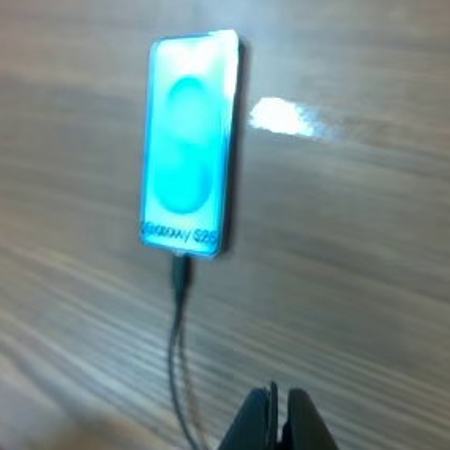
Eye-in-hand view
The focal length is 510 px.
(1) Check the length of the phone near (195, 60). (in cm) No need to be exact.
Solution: 15
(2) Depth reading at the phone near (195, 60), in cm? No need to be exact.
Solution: 34
